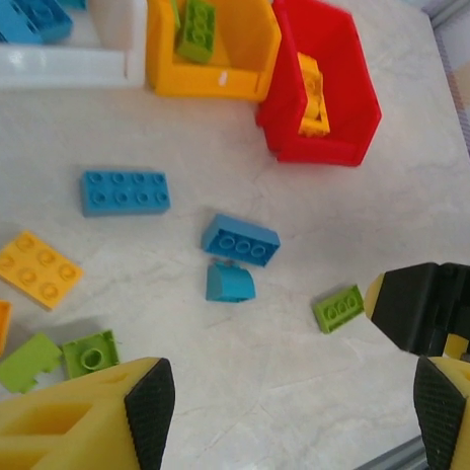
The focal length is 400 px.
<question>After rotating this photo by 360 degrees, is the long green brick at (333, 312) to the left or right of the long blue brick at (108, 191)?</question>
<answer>Right</answer>
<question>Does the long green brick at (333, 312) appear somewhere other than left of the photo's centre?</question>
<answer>Yes</answer>
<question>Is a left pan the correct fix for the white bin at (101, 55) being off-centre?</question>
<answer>Yes</answer>
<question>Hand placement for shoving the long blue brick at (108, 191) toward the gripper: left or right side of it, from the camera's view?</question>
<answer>Left</answer>
